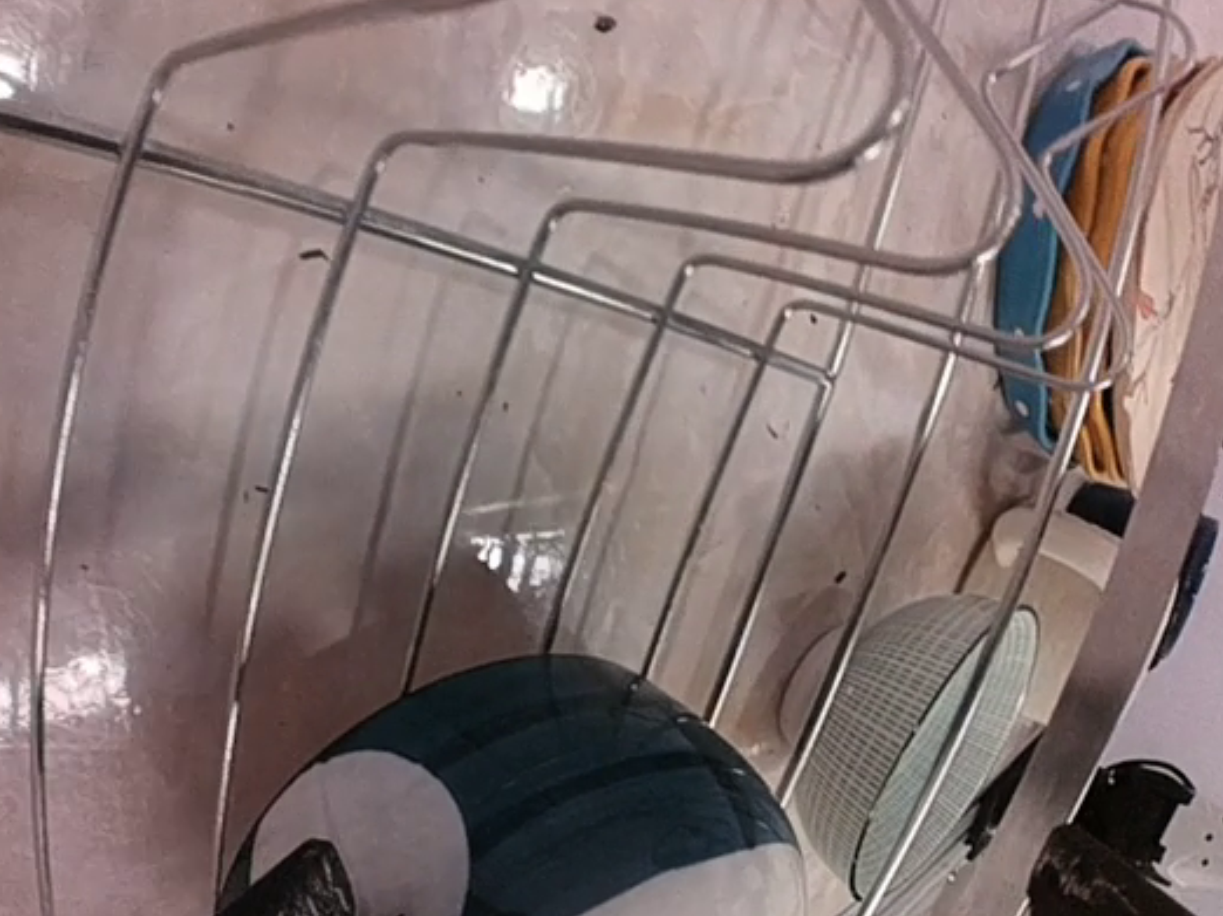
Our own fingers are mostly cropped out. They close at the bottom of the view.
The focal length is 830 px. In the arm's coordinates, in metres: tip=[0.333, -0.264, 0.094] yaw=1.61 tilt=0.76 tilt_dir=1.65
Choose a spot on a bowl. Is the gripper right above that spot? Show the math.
Bowl: at (537, 851)
Spot straight below the gripper: (604, 818)
Offset right in the image ≈ -0.010 m
Offset up in the image ≈ 0.000 m
Image right, in the arm's axes = (cos(yaw), sin(yaw)) = (cos(1.61), sin(1.61)) = (-0.039, 0.999)
Image up, in the arm's axes = (-sin(yaw), cos(yaw)) = (-0.999, -0.039)
Move = offset right * image right + offset up * image up = -0.010 * (-0.039, 0.999) + 0.000 * (-0.999, -0.039) = (0.000, -0.010) m
Target = tip + move = (0.333, -0.264) + (0.000, -0.010) = (0.333, -0.274) m
Length of the move = sqrt(0.000^2 + (-0.010)^2) = 0.010 m
Lined up (within 0.02 m)? 0.010 < 0.02, so yes
